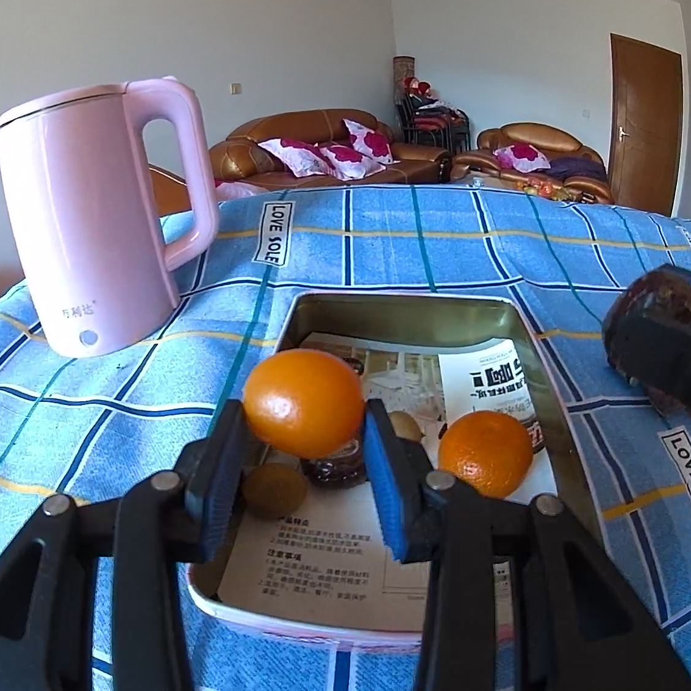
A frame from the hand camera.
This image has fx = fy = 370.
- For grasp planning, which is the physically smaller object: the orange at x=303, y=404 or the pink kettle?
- the orange
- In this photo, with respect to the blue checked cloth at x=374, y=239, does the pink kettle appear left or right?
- left
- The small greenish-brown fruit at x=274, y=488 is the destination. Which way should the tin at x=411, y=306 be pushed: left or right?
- left
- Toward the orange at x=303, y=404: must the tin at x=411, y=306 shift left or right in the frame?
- left
